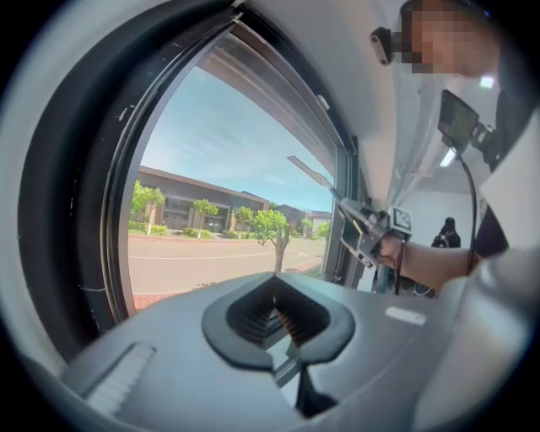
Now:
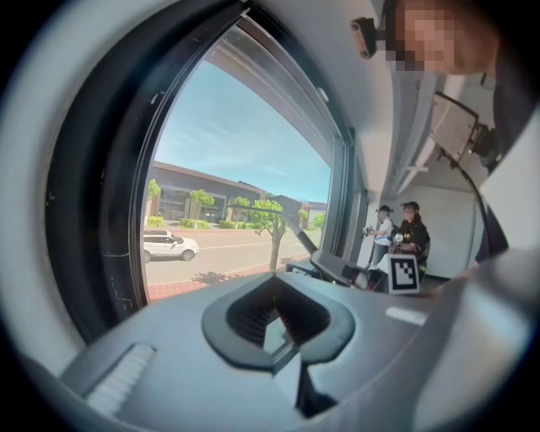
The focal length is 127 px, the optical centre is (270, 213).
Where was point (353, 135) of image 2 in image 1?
[356, 144]
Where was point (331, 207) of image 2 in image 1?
[335, 216]
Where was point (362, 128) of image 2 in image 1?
[365, 136]
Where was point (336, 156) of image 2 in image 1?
[339, 165]
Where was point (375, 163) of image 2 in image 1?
[377, 170]
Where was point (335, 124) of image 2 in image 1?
[337, 133]
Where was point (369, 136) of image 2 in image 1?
[372, 144]
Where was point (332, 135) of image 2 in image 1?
[335, 144]
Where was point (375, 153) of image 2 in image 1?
[378, 161]
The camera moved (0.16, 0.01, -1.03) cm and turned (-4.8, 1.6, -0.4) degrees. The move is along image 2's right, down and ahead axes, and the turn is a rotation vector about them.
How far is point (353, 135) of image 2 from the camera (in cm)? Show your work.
Same point in image 1: (356, 144)
Lens distortion: too large to triangulate
Depth ≈ 65.4 cm
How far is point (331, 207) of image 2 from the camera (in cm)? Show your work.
Same point in image 1: (335, 216)
Lens distortion: small
With the camera's turn undone = (335, 216) rotated by (4.8, -1.6, 0.4) degrees = (331, 206)
Parallax in y = 206 - 207 = -1 px, too small to triangulate
Depth ≈ 68.4 cm
